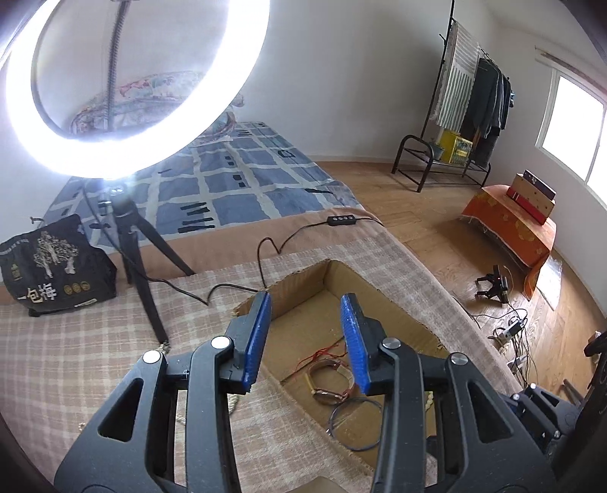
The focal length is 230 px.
depth from camera for pixel <433, 245> -> 1095mm from the camera.
How far does pixel <444, 229> sit from pixel <433, 245>? -> Just about 260mm.
Would pixel <224, 343> be farther from the viewpoint than pixel <254, 416>? Write 1 for yes and 0 for no. -> 0
When you look at this photo, can you tell me which of the two, pixel <313, 38> or pixel <137, 235>, is positioned farther away from the camera that took it? -> The farther one is pixel <313, 38>.
